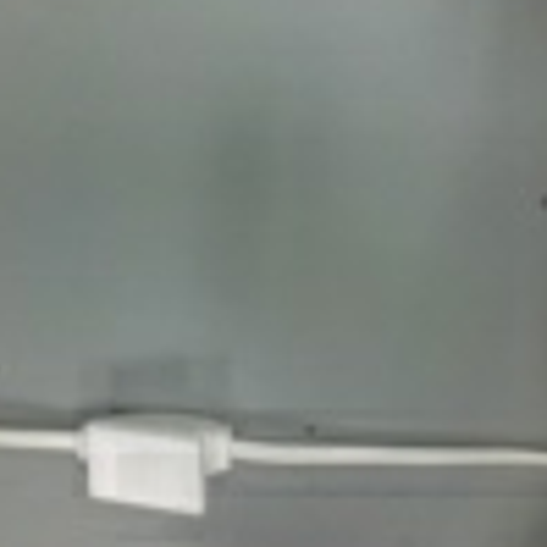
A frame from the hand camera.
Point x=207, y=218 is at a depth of 30.1 cm.
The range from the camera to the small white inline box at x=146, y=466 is 30.6 cm.
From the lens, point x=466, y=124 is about 28.8 cm away.
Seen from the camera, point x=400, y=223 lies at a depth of 30.0 cm.
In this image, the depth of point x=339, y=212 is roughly 29.9 cm.
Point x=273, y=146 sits 29.3 cm from the camera.
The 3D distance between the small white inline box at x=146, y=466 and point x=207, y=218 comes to 9.3 cm.
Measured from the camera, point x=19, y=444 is 32.1 cm away.
